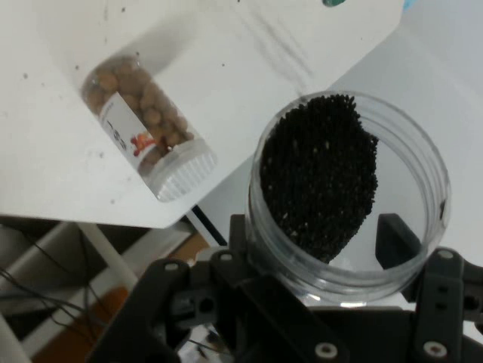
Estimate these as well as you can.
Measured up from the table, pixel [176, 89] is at zero millimetres.
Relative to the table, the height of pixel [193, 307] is two hundred thirty-three millimetres.
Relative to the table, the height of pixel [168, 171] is one hundred fourteen millimetres.
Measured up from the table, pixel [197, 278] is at two hundred twenty-six millimetres.
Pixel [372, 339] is two hundred sixty-seven millimetres above the table.
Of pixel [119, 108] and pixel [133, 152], pixel [119, 108] is lower.
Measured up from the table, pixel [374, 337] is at two hundred sixty-seven millimetres.
